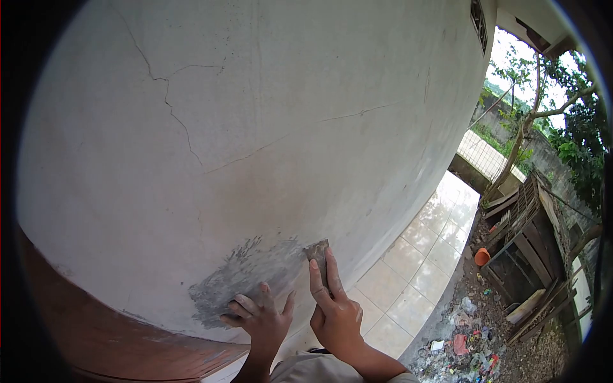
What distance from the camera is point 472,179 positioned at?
3.707 m

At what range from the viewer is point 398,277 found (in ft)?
5.533

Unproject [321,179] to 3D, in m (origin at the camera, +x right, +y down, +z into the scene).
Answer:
(0.005, -0.018, 0.211)

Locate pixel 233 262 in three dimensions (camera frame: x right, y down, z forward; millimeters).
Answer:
(-88, 70, 184)

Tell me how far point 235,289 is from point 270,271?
6.0 centimetres

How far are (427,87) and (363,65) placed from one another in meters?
0.215

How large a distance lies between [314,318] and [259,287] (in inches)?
4.00

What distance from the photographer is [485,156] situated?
3.685 m

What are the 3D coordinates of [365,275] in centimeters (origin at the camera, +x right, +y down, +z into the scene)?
(46.4, 75.6, 172.5)

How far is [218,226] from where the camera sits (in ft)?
0.454

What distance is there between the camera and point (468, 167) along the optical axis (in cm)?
385.4

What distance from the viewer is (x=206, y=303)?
19.0 cm

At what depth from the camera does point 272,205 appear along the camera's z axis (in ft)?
0.582

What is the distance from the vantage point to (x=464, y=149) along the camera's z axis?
4.029 m

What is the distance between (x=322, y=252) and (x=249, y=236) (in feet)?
0.526

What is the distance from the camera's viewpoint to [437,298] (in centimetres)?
147.4
